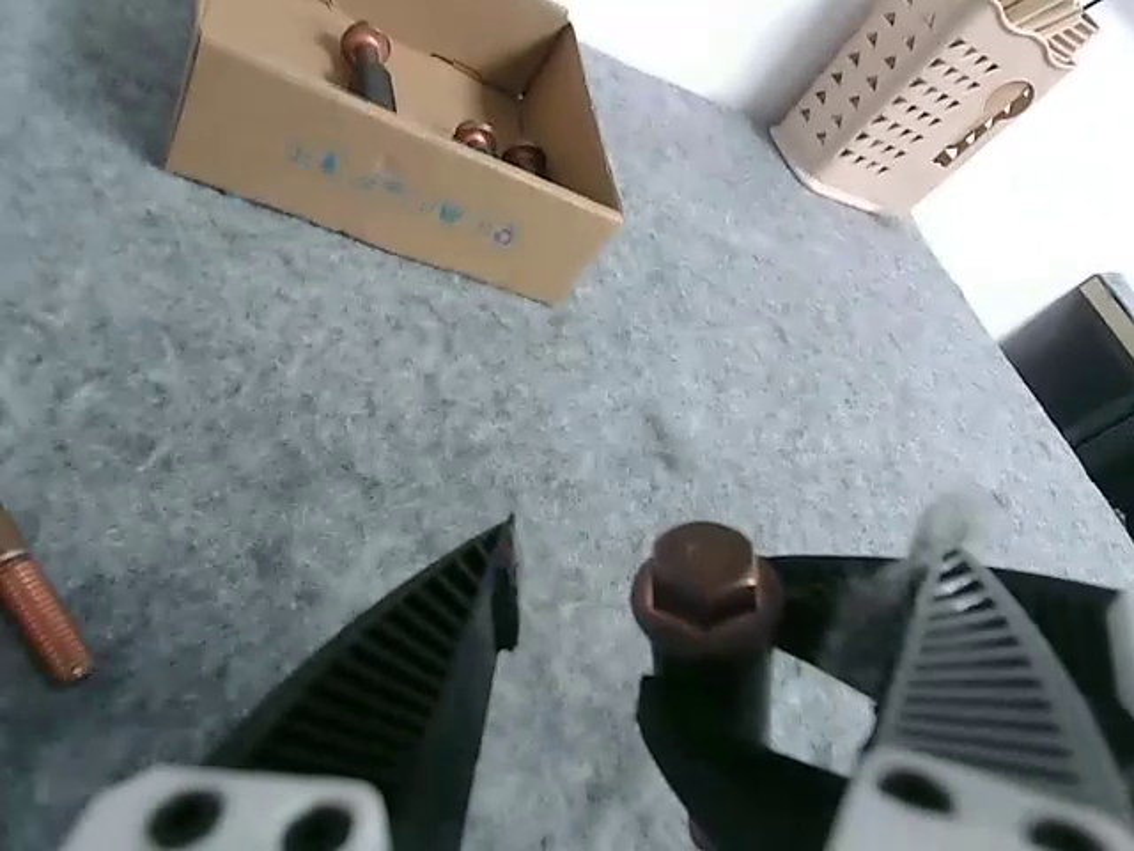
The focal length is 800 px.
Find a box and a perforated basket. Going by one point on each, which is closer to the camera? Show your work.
Box: at (390, 176), depth ≈ 26.4 cm
Perforated basket: at (924, 91), depth ≈ 54.7 cm
Depths: 26.4 < 54.7
Answer: box
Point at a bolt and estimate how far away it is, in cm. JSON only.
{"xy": [706, 594], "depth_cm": 10.7}
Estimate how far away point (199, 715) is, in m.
0.174
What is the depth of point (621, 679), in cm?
24.1
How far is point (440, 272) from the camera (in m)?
0.299
